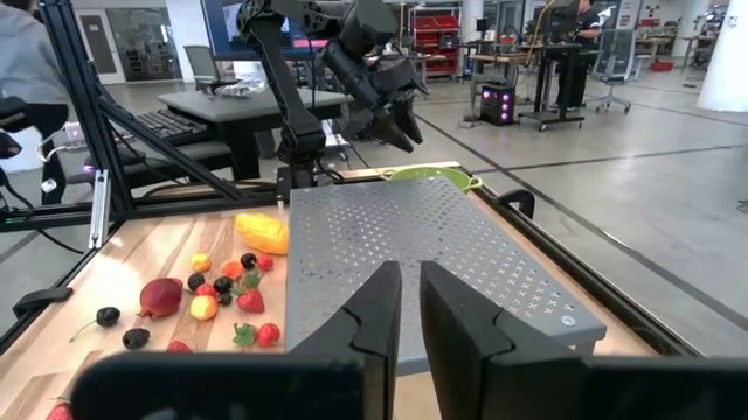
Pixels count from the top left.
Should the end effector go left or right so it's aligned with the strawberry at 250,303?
Relative to my fingers, the strawberry at 250,303 is on my left.
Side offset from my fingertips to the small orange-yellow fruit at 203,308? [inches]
Laterally, the small orange-yellow fruit at 203,308 lies away from the gripper tips by 8.9 in left.
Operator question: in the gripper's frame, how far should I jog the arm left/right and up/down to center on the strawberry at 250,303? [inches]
To center the strawberry at 250,303 on the tool axis, the gripper moves 6.7 in left and 8.8 in down.
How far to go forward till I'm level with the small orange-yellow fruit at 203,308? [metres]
In the pointing direction, the distance still to close between the jaws and the small orange-yellow fruit at 203,308 is 0.304 m.
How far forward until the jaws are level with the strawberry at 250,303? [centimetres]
The strawberry at 250,303 lies ahead of the gripper tips, along the gripper axis, by 31.4 cm.
